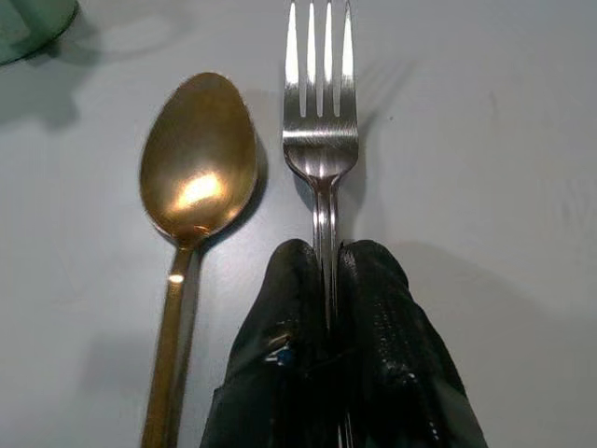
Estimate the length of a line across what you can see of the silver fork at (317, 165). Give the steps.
True span ≈ 2.0 cm
Endpoints: (289, 165), (353, 165)
Span in pixels = 353 - 289 = 64 px
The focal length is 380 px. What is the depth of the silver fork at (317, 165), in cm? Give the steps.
Depth = focal length * true span / span in pixels = 380 * 2.0 / 64 = 11.9 cm
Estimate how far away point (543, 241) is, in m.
0.116
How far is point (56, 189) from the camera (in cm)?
13.3
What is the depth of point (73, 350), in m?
0.108
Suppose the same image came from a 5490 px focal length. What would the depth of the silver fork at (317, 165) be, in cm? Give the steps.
Depth = focal length * true span / span in pixels = 5490 * 2.0 / 64 = 171.6 cm
